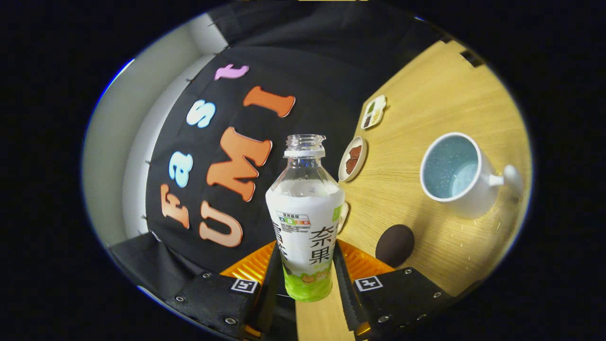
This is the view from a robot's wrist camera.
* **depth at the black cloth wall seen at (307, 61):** 31 in
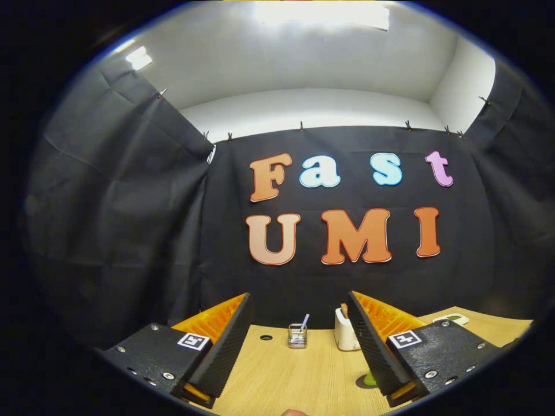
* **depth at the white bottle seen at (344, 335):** 19 in
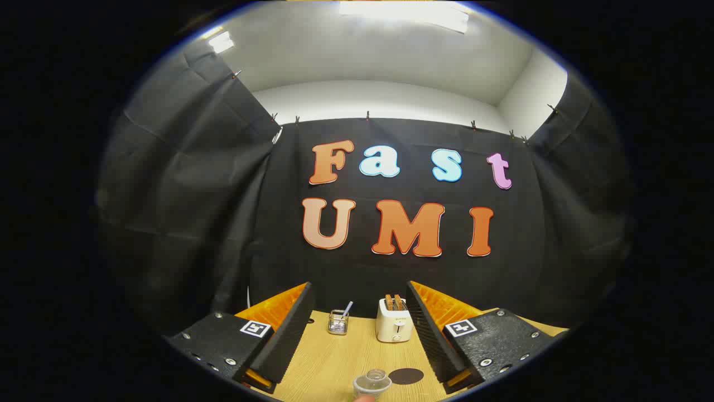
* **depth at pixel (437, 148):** 41 in
